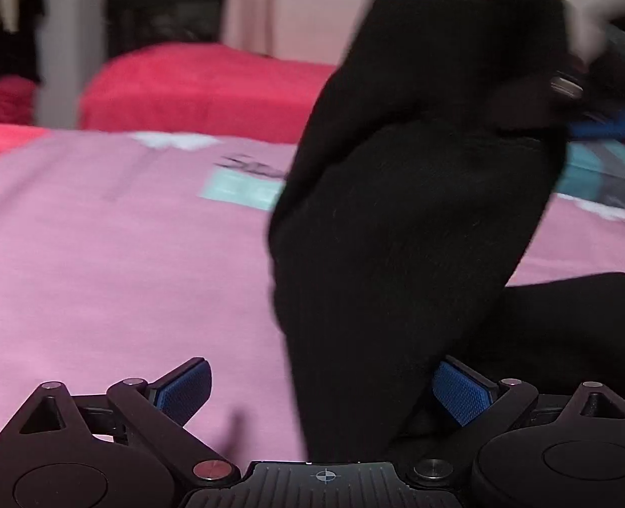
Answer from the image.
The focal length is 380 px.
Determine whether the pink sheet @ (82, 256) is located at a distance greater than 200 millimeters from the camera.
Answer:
Yes.
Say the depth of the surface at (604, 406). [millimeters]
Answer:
Somewhere near 73 millimeters.
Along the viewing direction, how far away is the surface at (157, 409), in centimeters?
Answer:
That's 8.2 centimeters.
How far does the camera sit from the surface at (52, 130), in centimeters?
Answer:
Maybe 44.6 centimeters.
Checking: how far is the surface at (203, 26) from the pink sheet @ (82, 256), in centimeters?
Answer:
I'd say 165.2 centimeters.
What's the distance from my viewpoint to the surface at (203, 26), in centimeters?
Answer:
Approximately 147.3 centimeters.
